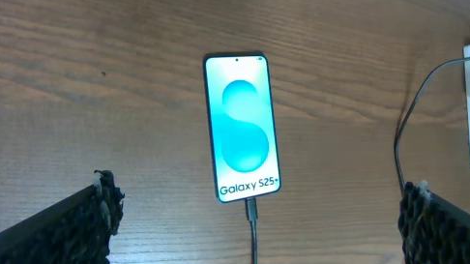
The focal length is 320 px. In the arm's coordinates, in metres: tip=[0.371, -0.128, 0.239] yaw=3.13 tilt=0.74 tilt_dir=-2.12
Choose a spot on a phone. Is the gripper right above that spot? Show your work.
Phone: pixel (237, 86)
Going straight down, the gripper lands at: (156, 161)
Error right in the picture: about 0.078 m
Error up in the picture: about 0.081 m
Picture right, in the arm's axes = (cos(yaw), sin(yaw)) = (cos(3.13), sin(3.13)) = (-1.000, 0.012)
Picture up, in the arm's axes = (-sin(yaw), cos(yaw)) = (-0.012, -1.000)
Move = error right * picture right + error up * picture up = 0.078 * (-1.000, 0.012) + 0.081 * (-0.012, -1.000) = (-0.079, -0.080) m
Goal = tip + move = (0.371, -0.128) + (-0.079, -0.080) = (0.292, -0.208) m
Distance to move = sqrt((-0.079)^2 + (-0.080)^2) = 0.112 m
Lined up (within 0.02 m)? 0.112 >= 0.02, so no
